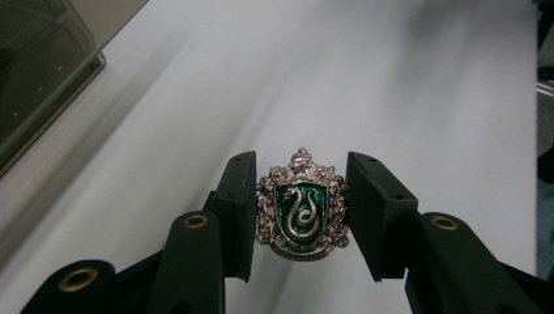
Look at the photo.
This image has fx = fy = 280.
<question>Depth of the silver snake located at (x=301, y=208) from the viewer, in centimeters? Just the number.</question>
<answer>8.3</answer>
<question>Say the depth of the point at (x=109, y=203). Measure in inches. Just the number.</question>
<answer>5.5</answer>
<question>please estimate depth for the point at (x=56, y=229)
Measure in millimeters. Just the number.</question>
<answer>133</answer>
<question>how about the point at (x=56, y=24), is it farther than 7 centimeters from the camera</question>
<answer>yes</answer>
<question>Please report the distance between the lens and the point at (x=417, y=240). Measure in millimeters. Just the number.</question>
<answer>68</answer>
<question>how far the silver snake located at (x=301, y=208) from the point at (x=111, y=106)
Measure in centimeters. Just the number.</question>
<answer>13.7</answer>
